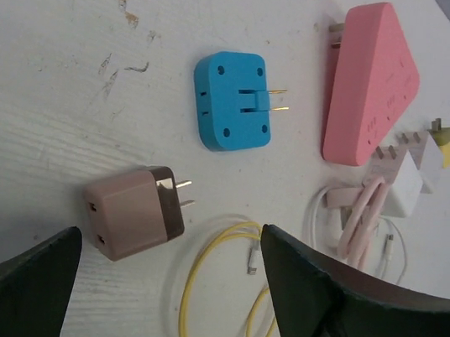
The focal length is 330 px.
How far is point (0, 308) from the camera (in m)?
0.082
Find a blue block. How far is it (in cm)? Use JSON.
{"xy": [230, 79], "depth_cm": 21.1}
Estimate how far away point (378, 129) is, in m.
0.292
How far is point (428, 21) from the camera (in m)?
0.419
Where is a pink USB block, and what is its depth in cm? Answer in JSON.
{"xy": [378, 77], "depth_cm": 27.1}
